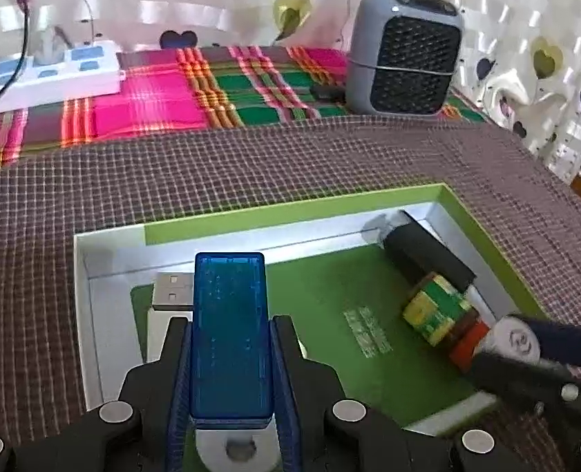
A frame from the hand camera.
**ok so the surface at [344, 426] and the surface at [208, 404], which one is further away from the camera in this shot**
the surface at [208, 404]

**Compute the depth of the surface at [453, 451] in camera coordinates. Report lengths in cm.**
approx. 7.1 centimetres

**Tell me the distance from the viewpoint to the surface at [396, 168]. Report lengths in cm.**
approx. 35.2 centimetres

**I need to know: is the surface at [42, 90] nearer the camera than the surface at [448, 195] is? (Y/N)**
N

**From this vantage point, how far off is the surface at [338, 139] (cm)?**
approx. 36.1 centimetres

